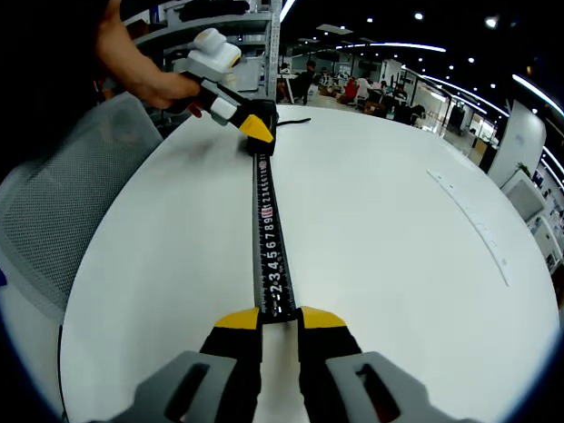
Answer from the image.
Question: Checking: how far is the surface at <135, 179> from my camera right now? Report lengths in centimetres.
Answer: 25.0cm

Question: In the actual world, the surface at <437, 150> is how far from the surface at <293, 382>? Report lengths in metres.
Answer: 0.751m

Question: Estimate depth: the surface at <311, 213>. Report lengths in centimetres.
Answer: 21.0cm

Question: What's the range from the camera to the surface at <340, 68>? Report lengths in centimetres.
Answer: 424.4cm

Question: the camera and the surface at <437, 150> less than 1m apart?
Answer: yes

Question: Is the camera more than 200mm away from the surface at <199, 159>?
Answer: yes

